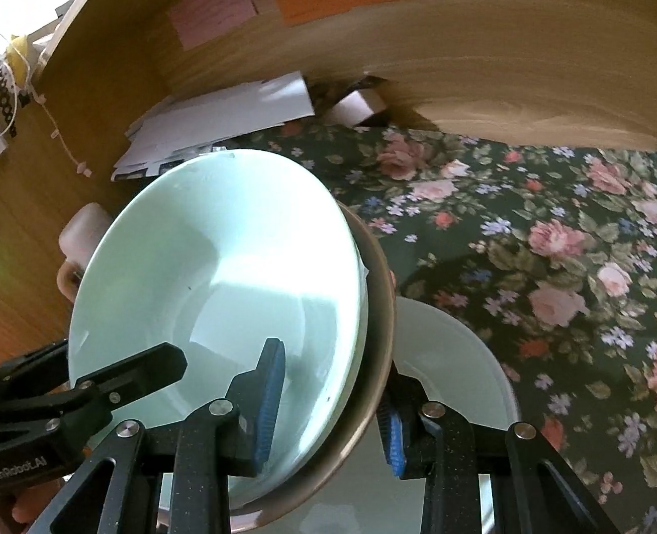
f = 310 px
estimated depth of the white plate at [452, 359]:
17.0 centimeters
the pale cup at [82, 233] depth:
28.5 centimeters
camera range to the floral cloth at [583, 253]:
20.5 centimeters
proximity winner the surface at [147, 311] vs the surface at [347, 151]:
The surface at [147, 311]
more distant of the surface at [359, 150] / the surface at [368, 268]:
The surface at [359, 150]
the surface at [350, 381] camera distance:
7.9 centimeters
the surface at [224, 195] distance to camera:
14.3 centimeters
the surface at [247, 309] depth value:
14.8 centimeters
